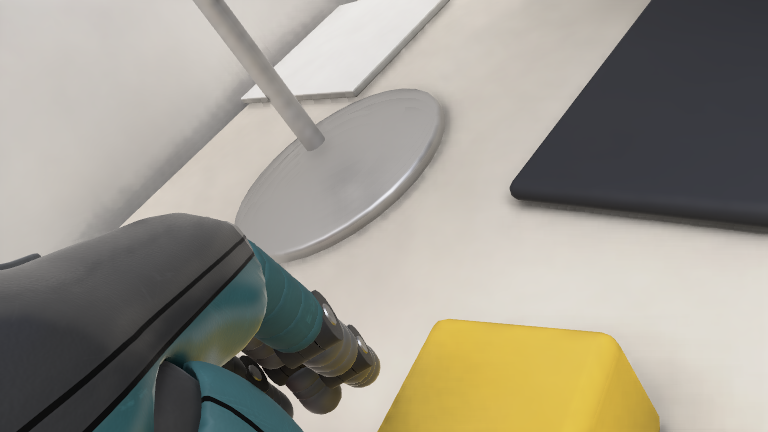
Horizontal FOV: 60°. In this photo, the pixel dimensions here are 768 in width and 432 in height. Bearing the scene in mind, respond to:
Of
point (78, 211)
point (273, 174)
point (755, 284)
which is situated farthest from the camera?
point (78, 211)

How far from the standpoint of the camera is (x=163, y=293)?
9.5 centimetres

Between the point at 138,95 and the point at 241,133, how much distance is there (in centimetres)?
12.8

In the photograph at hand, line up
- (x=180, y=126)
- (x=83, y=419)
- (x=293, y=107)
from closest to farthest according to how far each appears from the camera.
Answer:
(x=83, y=419)
(x=293, y=107)
(x=180, y=126)

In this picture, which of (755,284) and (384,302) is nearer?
(755,284)

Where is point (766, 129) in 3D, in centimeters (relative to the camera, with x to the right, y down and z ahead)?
(15.8, -3.6, 27.2)

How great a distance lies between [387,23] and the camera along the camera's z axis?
2.156ft

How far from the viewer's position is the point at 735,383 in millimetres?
214

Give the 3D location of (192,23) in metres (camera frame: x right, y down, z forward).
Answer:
(-0.213, -0.214, 0.733)

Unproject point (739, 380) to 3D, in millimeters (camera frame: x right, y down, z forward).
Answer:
(115, 53, 214)

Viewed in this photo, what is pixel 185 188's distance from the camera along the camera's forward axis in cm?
64.5

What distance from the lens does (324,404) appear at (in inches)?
8.35

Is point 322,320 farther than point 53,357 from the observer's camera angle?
Yes

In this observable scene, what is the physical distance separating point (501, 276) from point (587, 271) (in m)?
0.04

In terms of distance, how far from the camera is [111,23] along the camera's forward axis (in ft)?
2.23

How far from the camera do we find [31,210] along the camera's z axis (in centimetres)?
65.4

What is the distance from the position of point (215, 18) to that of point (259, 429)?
37.1 cm

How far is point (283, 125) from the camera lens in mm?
627

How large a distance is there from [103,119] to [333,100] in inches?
10.20

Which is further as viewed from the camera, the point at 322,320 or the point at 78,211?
the point at 78,211

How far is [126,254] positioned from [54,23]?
65.0 centimetres

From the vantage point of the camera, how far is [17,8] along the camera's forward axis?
628 mm

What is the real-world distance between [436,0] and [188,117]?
307 millimetres
